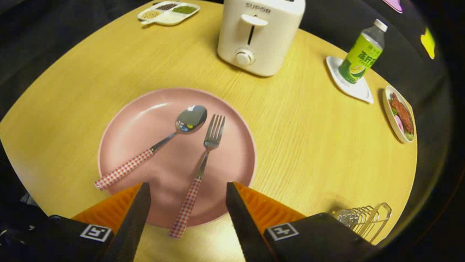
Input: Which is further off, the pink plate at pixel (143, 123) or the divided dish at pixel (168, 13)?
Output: The divided dish
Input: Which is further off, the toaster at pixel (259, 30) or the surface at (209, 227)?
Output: The toaster at pixel (259, 30)
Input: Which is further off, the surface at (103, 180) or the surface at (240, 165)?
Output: The surface at (240, 165)
